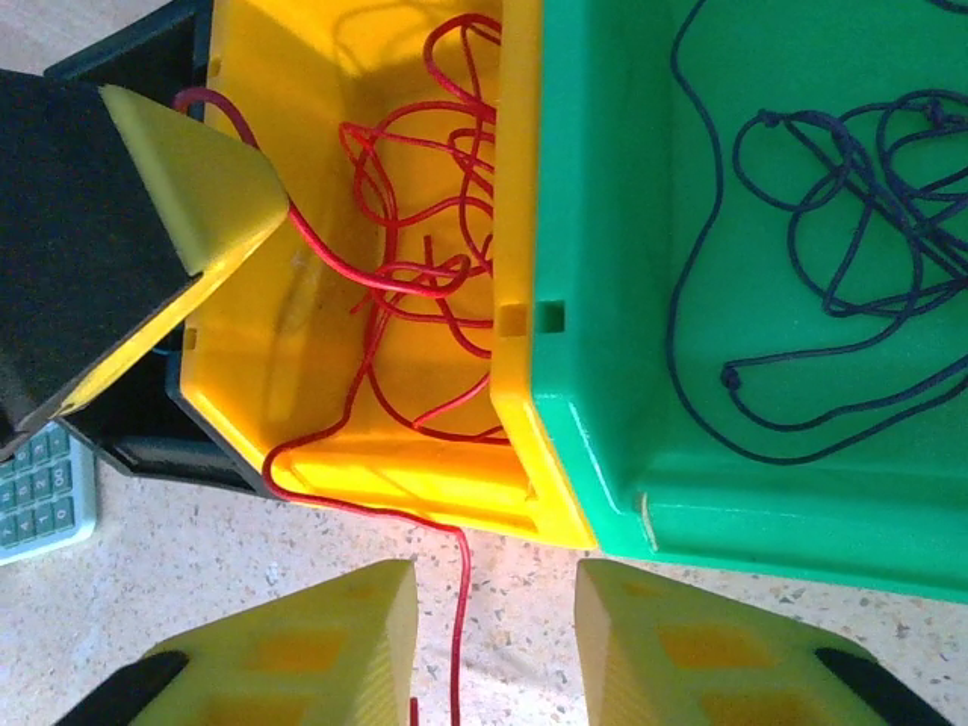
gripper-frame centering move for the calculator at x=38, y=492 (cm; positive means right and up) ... (-27, -15)
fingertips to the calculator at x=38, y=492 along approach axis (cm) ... 21
